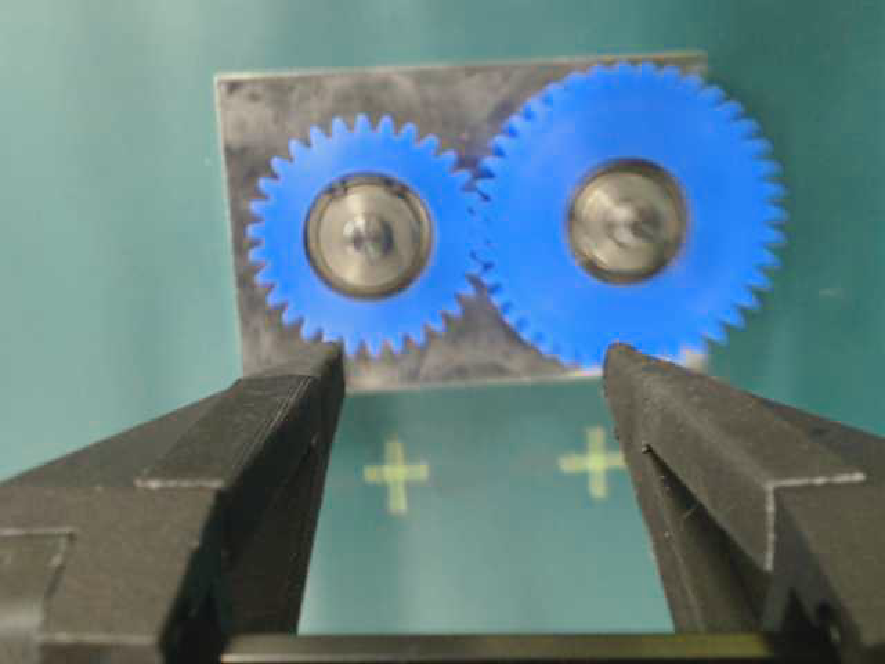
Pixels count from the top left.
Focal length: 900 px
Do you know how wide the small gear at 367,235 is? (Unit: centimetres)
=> 5.9 cm
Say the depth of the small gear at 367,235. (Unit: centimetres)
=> 22.5 cm
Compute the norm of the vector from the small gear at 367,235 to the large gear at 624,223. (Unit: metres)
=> 0.067 m
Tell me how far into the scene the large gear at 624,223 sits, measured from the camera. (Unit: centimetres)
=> 23.3 cm
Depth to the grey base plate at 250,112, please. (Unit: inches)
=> 10.6 in
